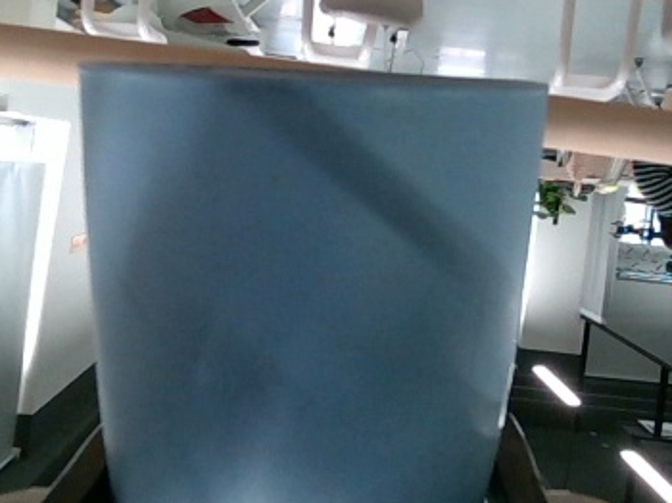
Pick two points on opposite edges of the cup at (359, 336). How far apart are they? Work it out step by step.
Physical size ≈ 6.6 cm
Edges: (96, 336), (517, 336)
Size in pixels = 517 - 96 = 421 px
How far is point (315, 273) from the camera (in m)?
0.100
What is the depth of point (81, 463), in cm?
13.0
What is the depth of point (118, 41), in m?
0.180
